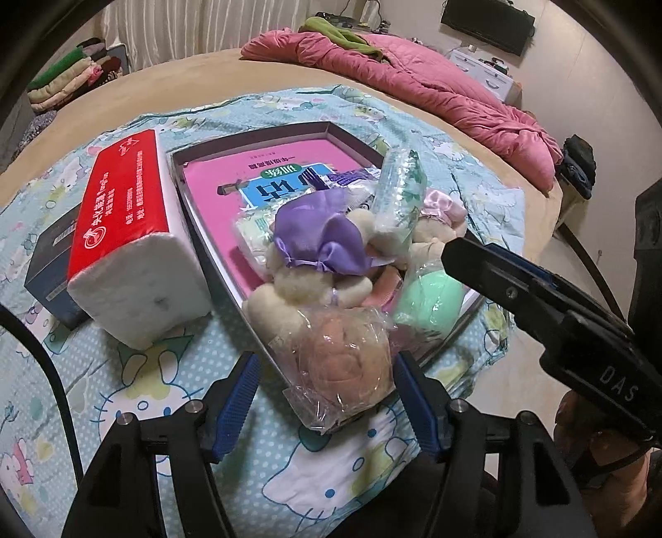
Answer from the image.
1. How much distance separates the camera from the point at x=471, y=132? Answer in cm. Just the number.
51.6
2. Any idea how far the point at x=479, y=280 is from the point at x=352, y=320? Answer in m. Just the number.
0.061
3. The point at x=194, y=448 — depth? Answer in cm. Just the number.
5.5
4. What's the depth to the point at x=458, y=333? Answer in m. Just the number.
0.199
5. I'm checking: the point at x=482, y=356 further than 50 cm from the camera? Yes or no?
No.
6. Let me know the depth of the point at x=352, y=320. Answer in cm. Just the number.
11.8
